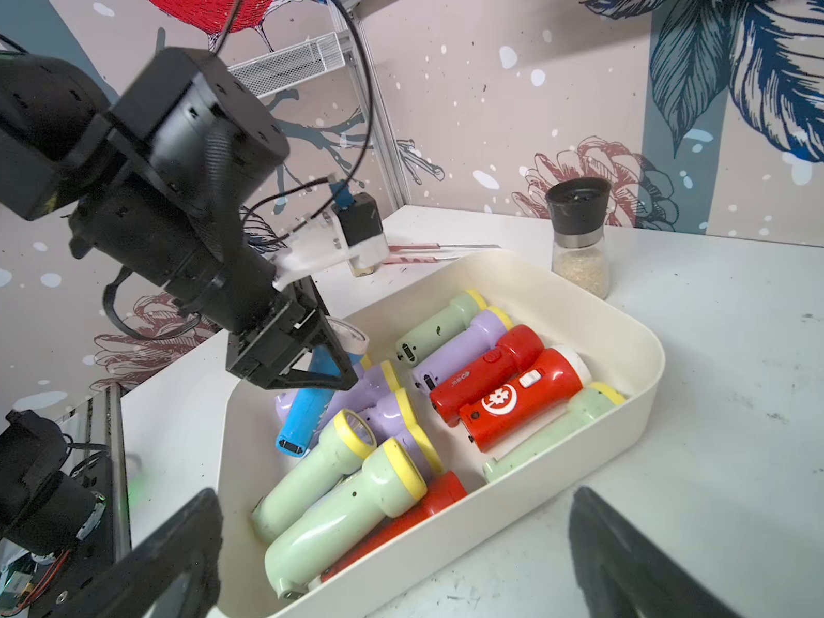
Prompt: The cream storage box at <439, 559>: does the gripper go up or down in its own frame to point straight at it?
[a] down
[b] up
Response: a

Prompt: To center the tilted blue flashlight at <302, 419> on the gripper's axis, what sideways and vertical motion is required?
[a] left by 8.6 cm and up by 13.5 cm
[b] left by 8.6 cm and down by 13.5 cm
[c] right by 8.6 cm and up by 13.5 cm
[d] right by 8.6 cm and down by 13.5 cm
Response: b

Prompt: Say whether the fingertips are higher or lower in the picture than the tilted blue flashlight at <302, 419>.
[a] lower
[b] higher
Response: a

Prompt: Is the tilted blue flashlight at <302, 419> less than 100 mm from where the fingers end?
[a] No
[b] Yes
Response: a

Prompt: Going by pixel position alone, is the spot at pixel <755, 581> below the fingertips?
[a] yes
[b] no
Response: a

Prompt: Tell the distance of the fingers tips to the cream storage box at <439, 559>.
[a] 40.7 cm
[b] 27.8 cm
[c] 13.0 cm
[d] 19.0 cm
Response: d

